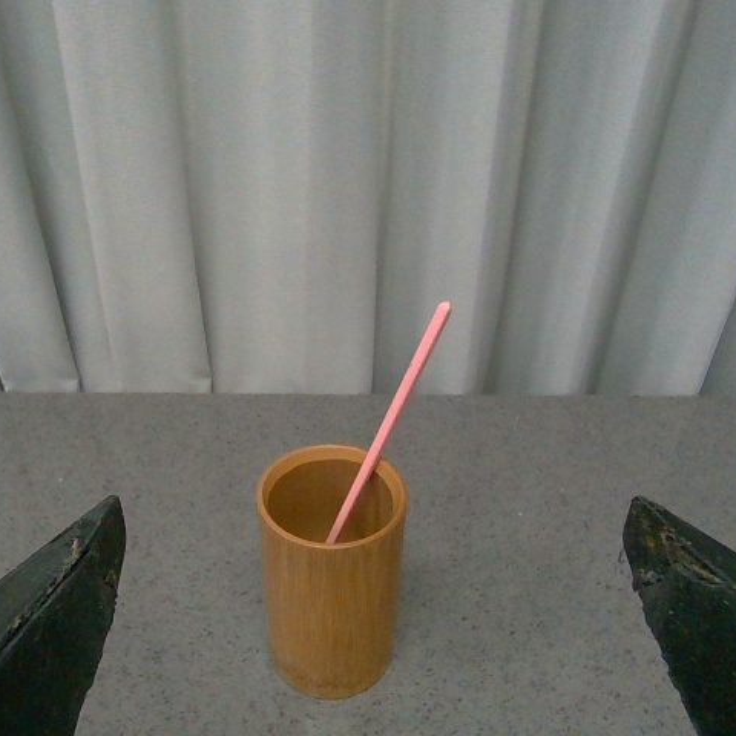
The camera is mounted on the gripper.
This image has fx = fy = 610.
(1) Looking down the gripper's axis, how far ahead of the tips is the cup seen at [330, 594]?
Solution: 136 millimeters
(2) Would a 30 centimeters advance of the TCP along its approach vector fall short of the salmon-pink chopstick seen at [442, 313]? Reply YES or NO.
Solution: NO
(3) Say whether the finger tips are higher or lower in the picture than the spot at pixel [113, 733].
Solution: Higher
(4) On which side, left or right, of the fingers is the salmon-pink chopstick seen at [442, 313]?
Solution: Right
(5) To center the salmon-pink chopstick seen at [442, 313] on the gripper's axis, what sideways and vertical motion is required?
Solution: 61 millimeters right / 65 millimeters down
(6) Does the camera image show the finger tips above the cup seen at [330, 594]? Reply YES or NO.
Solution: YES
